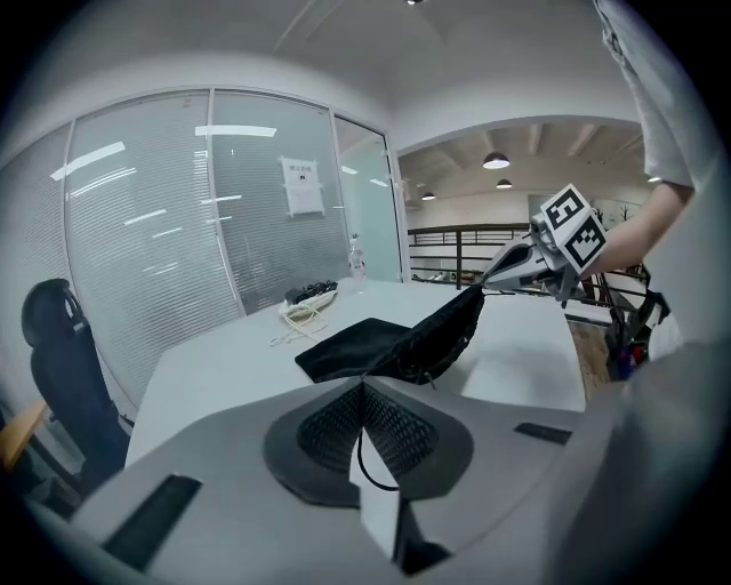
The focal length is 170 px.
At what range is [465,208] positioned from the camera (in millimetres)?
4704

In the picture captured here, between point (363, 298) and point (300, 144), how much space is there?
1457 mm

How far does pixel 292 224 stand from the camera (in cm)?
124.7

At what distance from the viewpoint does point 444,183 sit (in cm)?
452.3

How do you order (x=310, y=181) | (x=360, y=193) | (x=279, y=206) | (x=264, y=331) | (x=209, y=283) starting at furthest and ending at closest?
1. (x=360, y=193)
2. (x=310, y=181)
3. (x=279, y=206)
4. (x=209, y=283)
5. (x=264, y=331)

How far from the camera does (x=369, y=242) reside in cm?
204.5

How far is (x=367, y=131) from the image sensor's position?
5.595ft

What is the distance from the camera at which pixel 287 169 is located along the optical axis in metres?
1.125

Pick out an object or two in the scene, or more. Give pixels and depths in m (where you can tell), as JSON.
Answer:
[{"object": "thin black drawstring", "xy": [360, 450]}, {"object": "paper notice", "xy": [303, 186], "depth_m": 1.245}, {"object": "dark office chair", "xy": [63, 365]}]

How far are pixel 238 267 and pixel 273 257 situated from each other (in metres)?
0.265

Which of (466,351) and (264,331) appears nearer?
(466,351)

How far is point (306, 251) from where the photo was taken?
137.2cm

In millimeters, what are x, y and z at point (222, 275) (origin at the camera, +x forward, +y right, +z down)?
(943, -915, -102)

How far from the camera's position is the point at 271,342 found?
44.8cm

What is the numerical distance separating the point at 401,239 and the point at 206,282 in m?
2.220

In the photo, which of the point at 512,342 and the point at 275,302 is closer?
the point at 512,342

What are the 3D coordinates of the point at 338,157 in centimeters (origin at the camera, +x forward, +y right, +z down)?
(141.6, -22.8, -130.8)

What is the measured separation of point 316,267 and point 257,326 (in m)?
0.953
